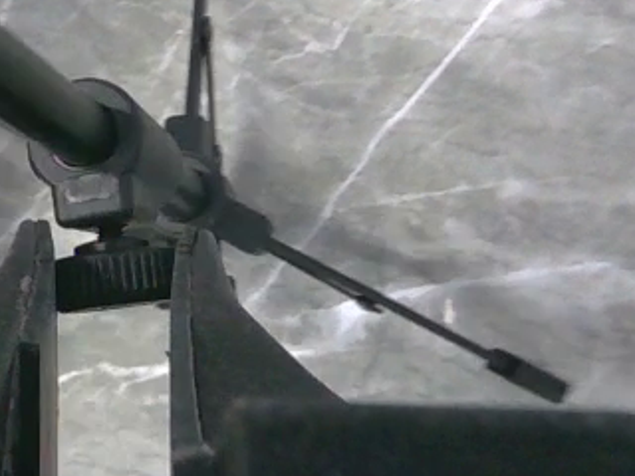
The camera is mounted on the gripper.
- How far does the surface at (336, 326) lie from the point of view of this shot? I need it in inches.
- ~11.2 inches
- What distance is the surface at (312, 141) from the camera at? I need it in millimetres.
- ~288 millimetres
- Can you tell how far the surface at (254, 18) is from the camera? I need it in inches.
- ~11.5 inches
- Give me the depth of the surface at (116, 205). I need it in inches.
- ~5.3 inches
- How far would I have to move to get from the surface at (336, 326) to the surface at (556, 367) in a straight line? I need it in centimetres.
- ~6.6 centimetres
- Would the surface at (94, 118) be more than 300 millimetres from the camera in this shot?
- no
